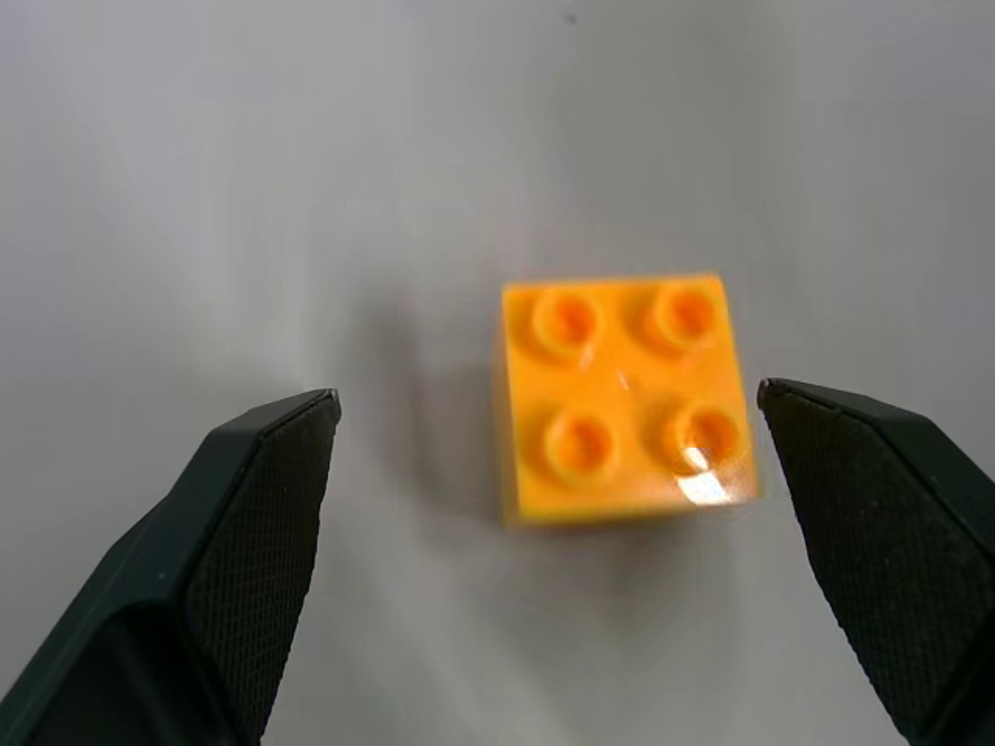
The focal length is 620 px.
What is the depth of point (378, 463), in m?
0.11
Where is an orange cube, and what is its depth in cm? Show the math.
Position in the image: (622, 397)
Edges: (614, 279), (631, 518)
Size in the image = √((631 - 614)² + (518 - 279)²) = 240 px
Actual size ≈ 3.6 cm
Distance = focal length · actual size / size in the image = 620 · 3.6 / 240 = 9.3 cm
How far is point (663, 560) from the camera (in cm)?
10.3
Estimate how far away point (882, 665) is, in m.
0.07
